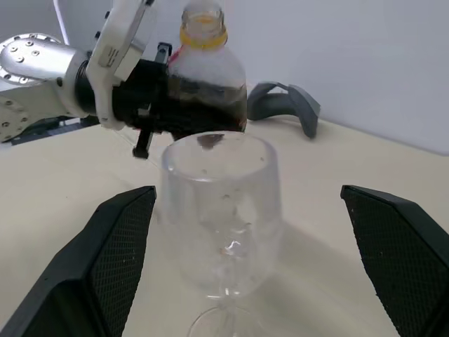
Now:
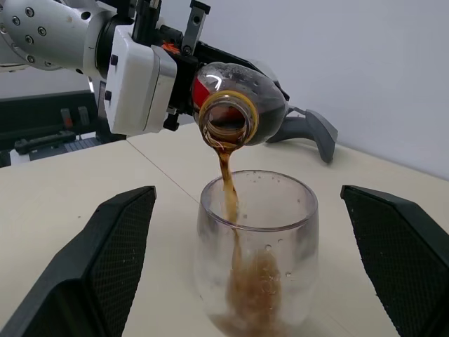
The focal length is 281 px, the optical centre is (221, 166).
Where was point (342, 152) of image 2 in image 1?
[325, 127]
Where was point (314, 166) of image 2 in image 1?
[298, 141]
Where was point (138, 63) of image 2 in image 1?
moved
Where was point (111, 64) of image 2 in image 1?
moved
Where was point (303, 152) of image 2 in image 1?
[287, 129]
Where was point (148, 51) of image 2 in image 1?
moved
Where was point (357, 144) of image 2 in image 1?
[340, 119]
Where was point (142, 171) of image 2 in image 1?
[126, 153]
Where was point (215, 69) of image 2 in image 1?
moved
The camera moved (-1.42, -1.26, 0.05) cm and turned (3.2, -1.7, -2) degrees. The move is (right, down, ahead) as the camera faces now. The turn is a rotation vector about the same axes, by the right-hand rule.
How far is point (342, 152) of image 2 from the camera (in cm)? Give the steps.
Match in image 1: (325, 127)
Lens distortion: small
With the camera's turn undone = (325, 127) rotated by (-3.2, 1.7, 2) degrees = (335, 146)
Shift in x = 335 - 342 = -7 px, too small to triangulate
Estimated depth ~ 64.3 cm
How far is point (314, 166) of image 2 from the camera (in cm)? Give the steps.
Match in image 1: (298, 141)
Lens distortion: small
With the camera's turn undone = (298, 141) rotated by (-3.2, 1.7, 2) degrees = (307, 159)
Shift in x = 307 - 314 = -7 px, too small to triangulate
Estimated depth ~ 58.7 cm
